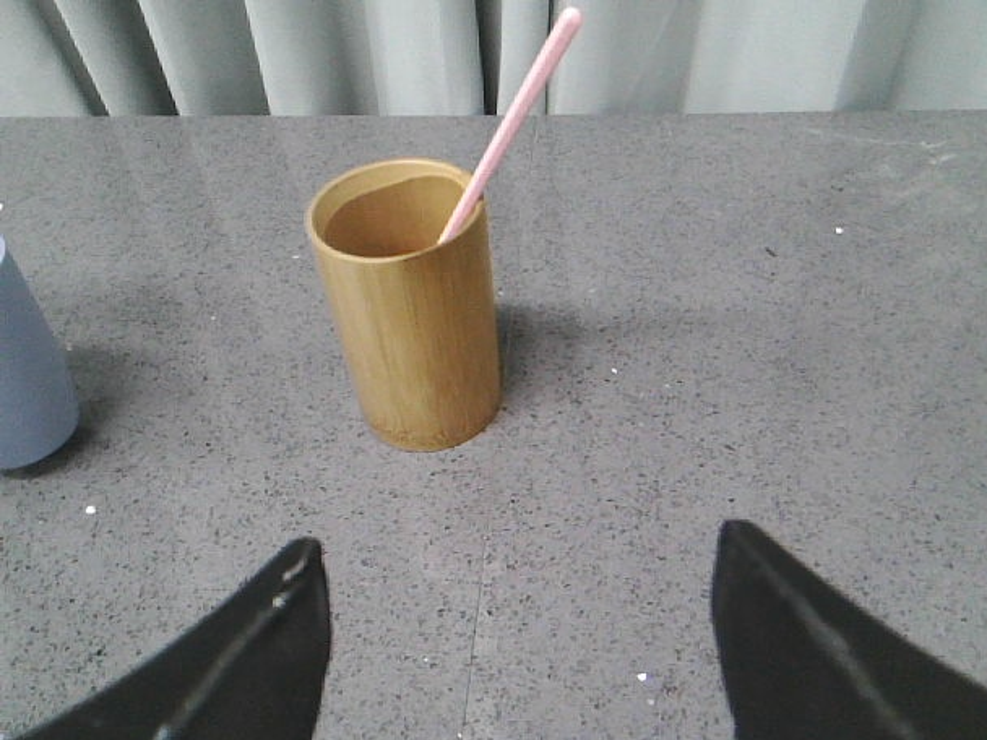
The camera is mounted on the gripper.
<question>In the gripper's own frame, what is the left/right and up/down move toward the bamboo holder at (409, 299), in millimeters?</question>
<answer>You'd move 50 mm to the left and 22 mm down.</answer>
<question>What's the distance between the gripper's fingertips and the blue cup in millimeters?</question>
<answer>Looks like 365 mm.</answer>
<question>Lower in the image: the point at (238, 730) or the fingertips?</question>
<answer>The point at (238, 730) is lower in the image.</answer>
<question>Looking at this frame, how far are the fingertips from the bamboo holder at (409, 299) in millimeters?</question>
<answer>About 242 mm.</answer>
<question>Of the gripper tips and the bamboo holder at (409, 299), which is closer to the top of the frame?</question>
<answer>The bamboo holder at (409, 299) is closer to the top edge than the gripper tips.</answer>
